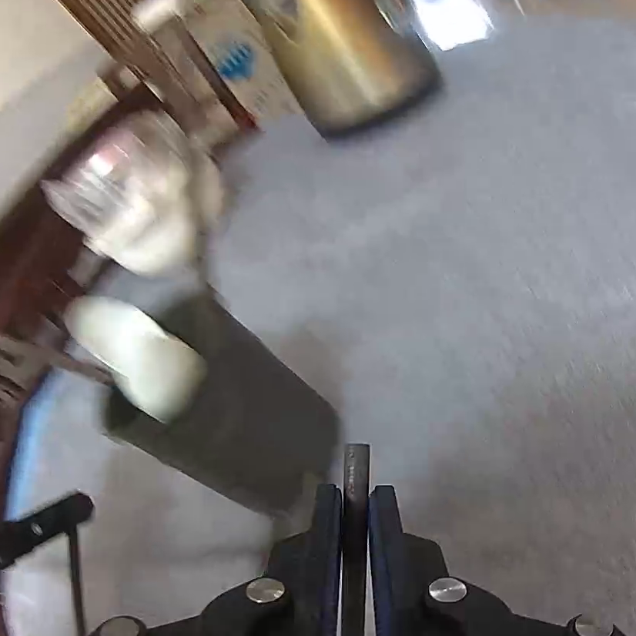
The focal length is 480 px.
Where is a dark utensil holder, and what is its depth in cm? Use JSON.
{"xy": [258, 436], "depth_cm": 19.1}
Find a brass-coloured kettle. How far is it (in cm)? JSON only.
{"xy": [348, 48], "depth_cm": 35.5}
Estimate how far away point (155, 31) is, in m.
1.182
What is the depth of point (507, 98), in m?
0.303
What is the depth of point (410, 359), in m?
0.214
